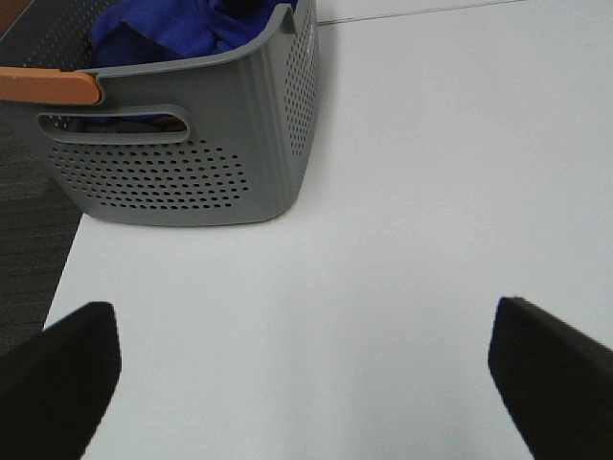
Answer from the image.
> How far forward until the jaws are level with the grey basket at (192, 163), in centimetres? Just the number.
27.4
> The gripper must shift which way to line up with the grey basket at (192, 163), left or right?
left
